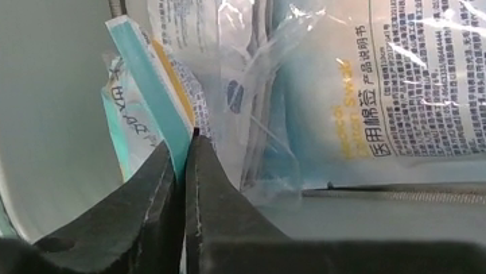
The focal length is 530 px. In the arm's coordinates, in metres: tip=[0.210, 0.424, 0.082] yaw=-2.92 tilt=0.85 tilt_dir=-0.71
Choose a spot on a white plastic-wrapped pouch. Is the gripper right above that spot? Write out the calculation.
White plastic-wrapped pouch: pixel (466, 57)
Spot straight below the gripper: (252, 115)
Offset right in the image ≈ 0.063 m
Offset up in the image ≈ 0.026 m
Image right, in the arm's axes = (cos(yaw), sin(yaw)) = (cos(-2.92), sin(-2.92)) = (-0.976, -0.220)
Image up, in the arm's axes = (-sin(yaw), cos(yaw)) = (0.220, -0.976)
Move = offset right × image right + offset up × image up = 0.063 × (-0.976, -0.220) + 0.026 × (0.220, -0.976) = (-0.056, -0.039) m
New position = tip + move = (0.210, 0.424) + (-0.056, -0.039) = (0.154, 0.385) m
Length of the move = √((-0.056)² + (-0.039)²) = 0.068 m
Lined up (within 0.02 m)? 0.068 ≥ 0.02, so no
